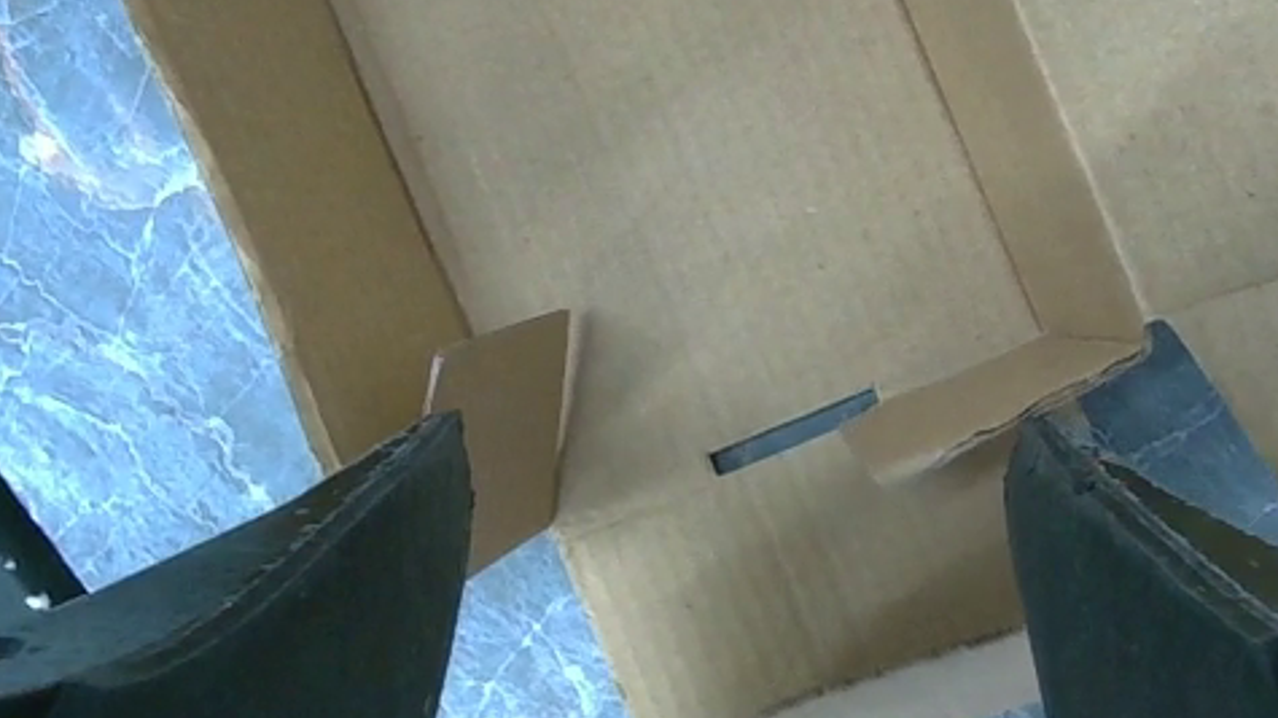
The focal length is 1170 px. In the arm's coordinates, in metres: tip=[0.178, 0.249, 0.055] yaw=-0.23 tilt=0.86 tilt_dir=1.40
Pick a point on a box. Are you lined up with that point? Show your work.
Box: at (867, 20)
Going straight down, the gripper lands at: (757, 396)
Error right in the image ≈ 0.018 m
Error up in the image ≈ 0.062 m
Image right, in the arm's axes = (cos(yaw), sin(yaw)) = (cos(-0.23), sin(-0.23)) = (0.974, -0.228)
Image up, in the arm's axes = (-sin(yaw), cos(yaw)) = (0.228, 0.974)
Move = error right × image right + error up × image up = 0.018 × (0.974, -0.228) + 0.062 × (0.228, 0.974) = (0.032, 0.056) m
New position = tip + move = (0.178, 0.249) + (0.032, 0.056) = (0.210, 0.305) m
Distance to move = √(0.032² + 0.056²) = 0.064 m
Lined up (within 0.02 m)? 0.064 ≥ 0.02, so no
